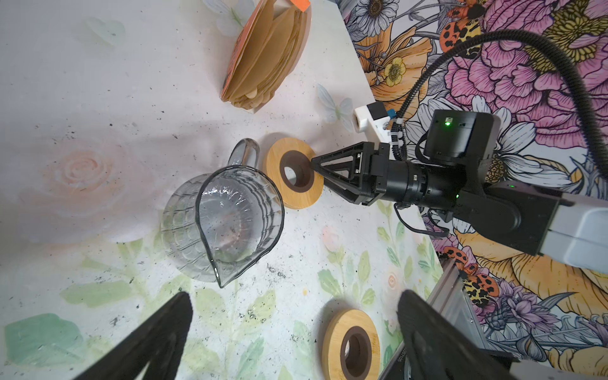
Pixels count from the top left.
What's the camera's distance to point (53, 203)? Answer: 185 mm
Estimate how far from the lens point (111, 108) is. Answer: 227 mm
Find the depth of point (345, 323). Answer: 292 mm
